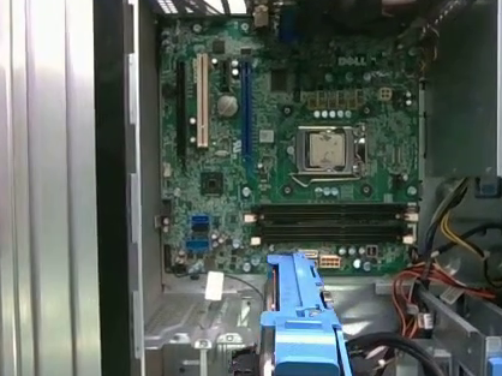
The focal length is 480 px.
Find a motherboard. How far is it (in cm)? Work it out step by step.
Location: (292, 153)
Endpoints: (162, 143), (418, 140)
Size in pixels = √((418 − 162)² + (143 − 140)²) = 256 px
True size ≈ 24.4 cm
Depth = focal length × true size / size in pixels = 480 × 24.4 / 256 = 45.8 cm
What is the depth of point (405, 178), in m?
0.442
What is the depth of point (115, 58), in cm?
29.6
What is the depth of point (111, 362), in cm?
30.2
